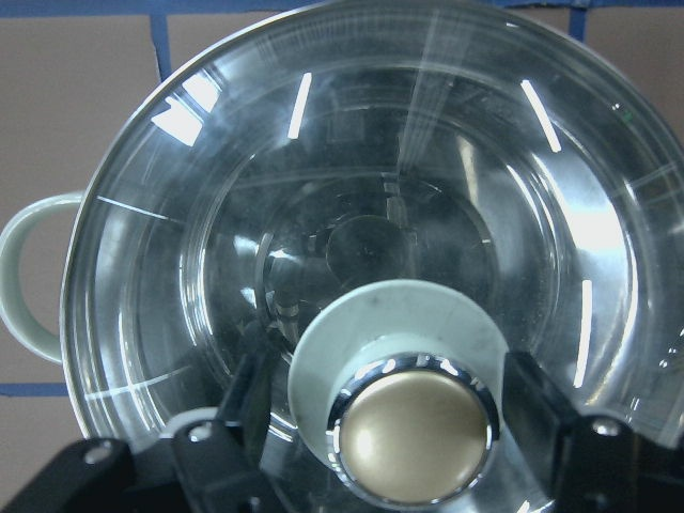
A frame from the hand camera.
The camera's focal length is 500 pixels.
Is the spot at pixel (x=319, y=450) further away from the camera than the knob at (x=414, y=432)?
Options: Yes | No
Yes
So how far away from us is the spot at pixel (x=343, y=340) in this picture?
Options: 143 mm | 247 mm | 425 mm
143 mm
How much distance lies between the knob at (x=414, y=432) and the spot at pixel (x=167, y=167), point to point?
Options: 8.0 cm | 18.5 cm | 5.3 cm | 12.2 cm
12.2 cm
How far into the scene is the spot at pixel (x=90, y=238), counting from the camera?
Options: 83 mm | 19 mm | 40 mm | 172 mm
172 mm
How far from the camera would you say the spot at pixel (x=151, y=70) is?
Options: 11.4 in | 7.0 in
11.4 in
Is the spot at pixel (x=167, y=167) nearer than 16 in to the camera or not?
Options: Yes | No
Yes
